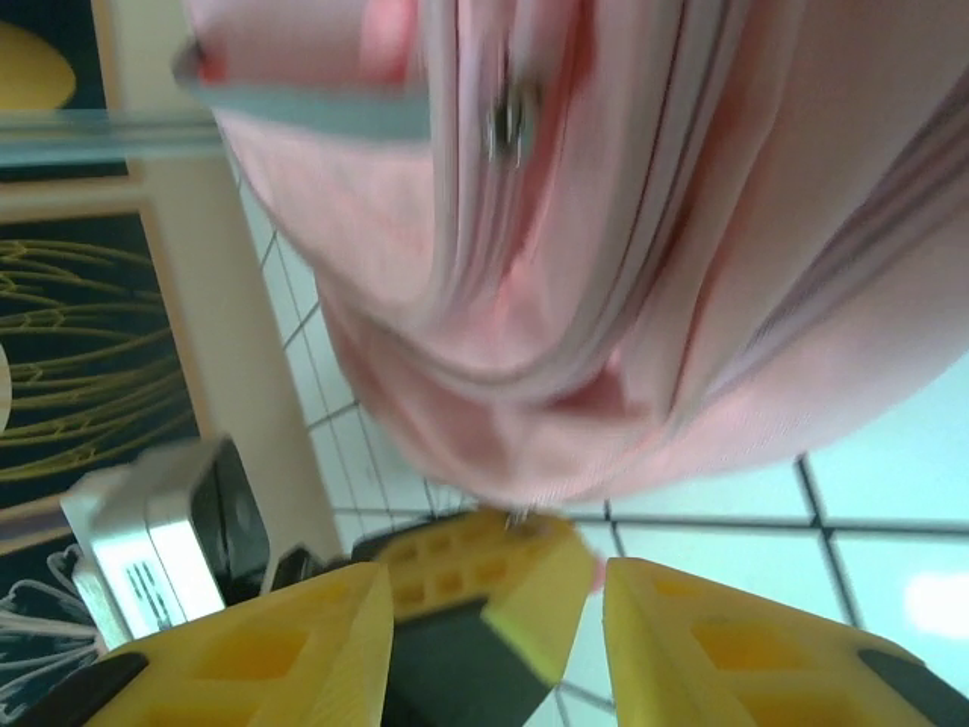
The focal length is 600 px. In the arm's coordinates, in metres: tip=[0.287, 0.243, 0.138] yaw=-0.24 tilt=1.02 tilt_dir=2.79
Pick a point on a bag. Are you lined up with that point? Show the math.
Bag: at (663, 215)
Where the gripper would land, going straight down: (900, 404)
Offset right in the image ≈ -0.007 m
Offset up in the image ≈ 0.054 m
Image right, in the arm's axes = (cos(yaw), sin(yaw)) = (cos(-0.24), sin(-0.24)) = (0.971, -0.238)
Image up, in the arm's axes = (-sin(yaw), cos(yaw)) = (0.238, 0.971)
Move = offset right × image right + offset up × image up = -0.007 × (0.971, -0.238) + 0.054 × (0.238, 0.971) = (0.006, 0.054) m
Goal = tip + move = (0.287, 0.243) + (0.006, 0.054) = (0.293, 0.297) m
Length of the move = √(0.006² + 0.054²) = 0.054 m
Lined up (within 0.02 m)? 0.054 ≥ 0.02, so no
